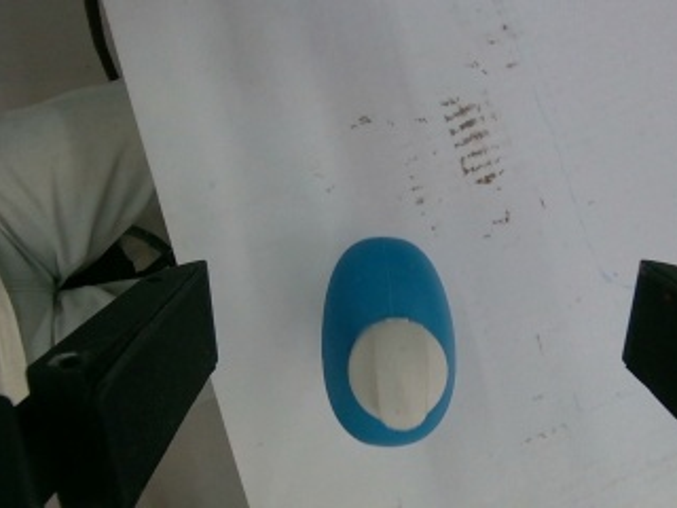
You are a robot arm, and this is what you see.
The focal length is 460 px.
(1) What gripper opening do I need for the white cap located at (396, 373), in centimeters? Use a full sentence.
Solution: The white cap located at (396, 373) has a width of 3.2 centimeters.
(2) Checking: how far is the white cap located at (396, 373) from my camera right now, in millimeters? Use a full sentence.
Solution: From where the picture was taken, the white cap located at (396, 373) is about 143 millimeters away.
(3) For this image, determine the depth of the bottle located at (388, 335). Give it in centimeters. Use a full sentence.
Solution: In camera coordinates, the bottle located at (388, 335) has a depth of 15.0 centimeters.
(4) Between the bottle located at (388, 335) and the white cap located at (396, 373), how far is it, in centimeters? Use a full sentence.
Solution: From the white cap located at (396, 373) to the bottle located at (388, 335) it is 1.3 centimeters.
